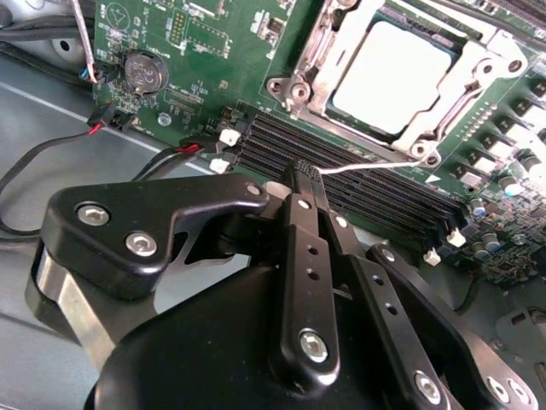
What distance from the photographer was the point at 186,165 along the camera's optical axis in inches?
8.13

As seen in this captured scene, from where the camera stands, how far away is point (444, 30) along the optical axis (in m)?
0.144

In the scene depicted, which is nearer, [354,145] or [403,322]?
[403,322]

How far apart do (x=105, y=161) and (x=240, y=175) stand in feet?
0.358

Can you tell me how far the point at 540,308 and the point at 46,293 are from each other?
0.252 meters

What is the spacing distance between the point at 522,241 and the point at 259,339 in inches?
8.28

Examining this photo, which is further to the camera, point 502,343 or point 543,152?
point 502,343

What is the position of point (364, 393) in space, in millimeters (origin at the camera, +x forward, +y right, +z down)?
(66, 18, 38)

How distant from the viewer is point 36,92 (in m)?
0.196

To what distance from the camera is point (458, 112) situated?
0.530 feet

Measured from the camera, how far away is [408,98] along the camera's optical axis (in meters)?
0.159

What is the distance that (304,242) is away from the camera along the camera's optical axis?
0.307 feet

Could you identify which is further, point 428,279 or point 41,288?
point 428,279

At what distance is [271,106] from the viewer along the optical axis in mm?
181

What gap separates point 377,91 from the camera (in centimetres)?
15.8

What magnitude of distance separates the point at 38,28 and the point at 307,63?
0.154 m

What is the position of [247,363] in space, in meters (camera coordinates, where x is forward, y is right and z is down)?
(0.062, -0.005, 0.030)
